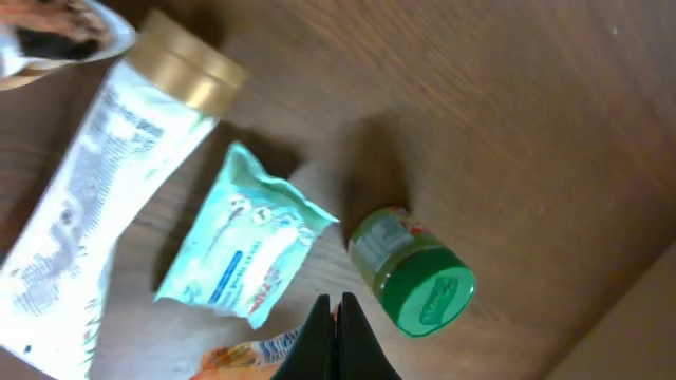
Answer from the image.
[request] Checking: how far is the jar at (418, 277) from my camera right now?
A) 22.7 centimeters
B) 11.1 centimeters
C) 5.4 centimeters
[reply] A
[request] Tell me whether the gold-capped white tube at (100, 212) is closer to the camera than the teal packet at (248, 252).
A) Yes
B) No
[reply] A
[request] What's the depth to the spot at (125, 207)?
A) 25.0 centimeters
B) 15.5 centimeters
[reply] B
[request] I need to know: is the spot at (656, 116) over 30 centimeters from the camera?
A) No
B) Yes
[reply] B
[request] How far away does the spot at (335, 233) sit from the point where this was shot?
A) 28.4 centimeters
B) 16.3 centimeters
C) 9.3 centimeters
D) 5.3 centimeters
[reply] A
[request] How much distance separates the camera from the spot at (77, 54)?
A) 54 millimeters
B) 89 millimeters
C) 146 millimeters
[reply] C
